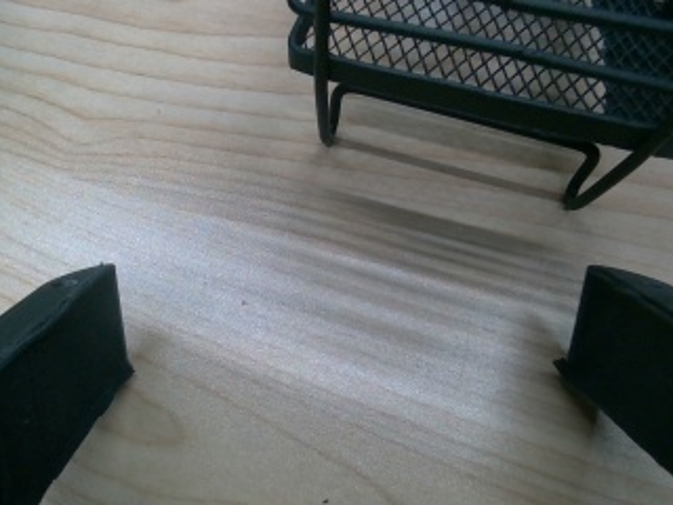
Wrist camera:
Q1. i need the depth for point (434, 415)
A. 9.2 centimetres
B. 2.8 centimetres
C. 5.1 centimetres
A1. A

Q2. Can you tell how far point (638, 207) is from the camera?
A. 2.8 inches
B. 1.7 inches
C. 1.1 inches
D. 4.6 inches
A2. D

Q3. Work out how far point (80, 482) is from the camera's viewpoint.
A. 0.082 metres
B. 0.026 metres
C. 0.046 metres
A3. A

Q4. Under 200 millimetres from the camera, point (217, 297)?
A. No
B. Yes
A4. B

